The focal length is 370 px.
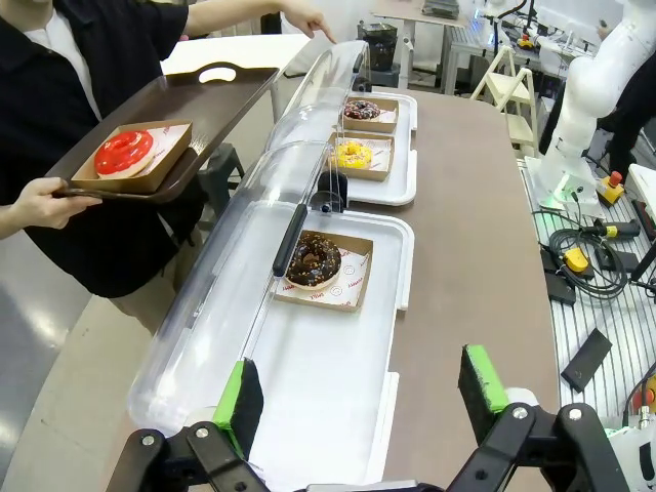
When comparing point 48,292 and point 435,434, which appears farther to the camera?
point 48,292

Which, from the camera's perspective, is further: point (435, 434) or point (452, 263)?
point (452, 263)

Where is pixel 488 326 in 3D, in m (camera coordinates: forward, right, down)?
(0.516, 0.243, 0.114)

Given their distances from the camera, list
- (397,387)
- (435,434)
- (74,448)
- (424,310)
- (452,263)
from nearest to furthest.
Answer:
1. (435,434)
2. (397,387)
3. (424,310)
4. (452,263)
5. (74,448)

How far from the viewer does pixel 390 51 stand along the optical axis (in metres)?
2.21

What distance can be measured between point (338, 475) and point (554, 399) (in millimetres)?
317

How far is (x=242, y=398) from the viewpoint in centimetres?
11.5

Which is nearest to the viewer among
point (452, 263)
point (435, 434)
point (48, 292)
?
point (435, 434)

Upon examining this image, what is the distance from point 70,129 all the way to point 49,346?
146.5cm

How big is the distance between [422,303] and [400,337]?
6.9cm

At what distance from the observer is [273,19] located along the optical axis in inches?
130.87

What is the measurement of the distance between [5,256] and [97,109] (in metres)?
2.13

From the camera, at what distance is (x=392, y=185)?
28.01 inches

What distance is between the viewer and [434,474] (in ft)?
1.25

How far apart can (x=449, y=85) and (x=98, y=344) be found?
2.46 metres

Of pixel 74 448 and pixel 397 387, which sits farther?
pixel 74 448

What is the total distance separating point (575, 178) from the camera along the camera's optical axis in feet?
2.79

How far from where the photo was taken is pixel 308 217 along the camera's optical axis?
0.64 metres

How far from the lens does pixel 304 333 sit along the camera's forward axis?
51.2 centimetres

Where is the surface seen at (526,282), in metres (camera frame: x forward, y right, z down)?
(0.565, 0.337, 0.054)

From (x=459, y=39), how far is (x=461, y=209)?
1863 mm

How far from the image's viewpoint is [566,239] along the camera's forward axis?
2.670ft

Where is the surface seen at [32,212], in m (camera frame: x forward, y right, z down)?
(0.389, -0.399, -0.051)
